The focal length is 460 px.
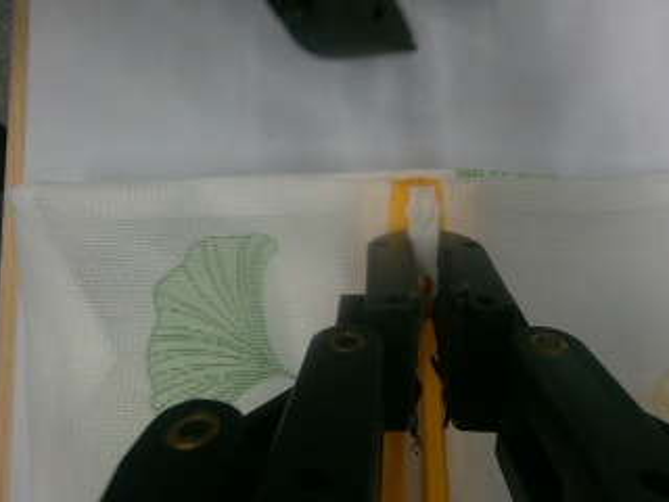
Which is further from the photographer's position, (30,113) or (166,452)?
(30,113)

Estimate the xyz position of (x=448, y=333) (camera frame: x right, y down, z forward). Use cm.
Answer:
(2.0, 1.4, 7.7)

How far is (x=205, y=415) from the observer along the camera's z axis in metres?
0.060

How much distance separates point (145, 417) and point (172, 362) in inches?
0.59

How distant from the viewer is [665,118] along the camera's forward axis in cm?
12.2

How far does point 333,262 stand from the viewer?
121mm

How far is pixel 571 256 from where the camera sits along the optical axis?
118mm

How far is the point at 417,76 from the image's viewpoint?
0.418ft

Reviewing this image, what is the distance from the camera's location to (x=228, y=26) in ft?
0.432

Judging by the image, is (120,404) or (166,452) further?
(120,404)

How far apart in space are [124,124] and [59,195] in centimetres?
2.5

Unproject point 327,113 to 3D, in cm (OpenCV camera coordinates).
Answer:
(-0.2, -3.8, 12.7)

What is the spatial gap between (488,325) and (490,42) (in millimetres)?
96

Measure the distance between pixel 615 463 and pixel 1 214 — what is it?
0.825 feet

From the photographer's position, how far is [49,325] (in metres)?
0.123

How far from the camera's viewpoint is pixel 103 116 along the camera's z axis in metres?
0.130

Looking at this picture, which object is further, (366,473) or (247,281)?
(247,281)

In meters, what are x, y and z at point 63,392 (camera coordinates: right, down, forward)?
(-0.068, 0.036, 0.121)

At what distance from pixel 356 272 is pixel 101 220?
6.9 cm

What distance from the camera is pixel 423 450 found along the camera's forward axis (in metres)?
0.092

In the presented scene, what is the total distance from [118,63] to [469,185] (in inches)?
4.07
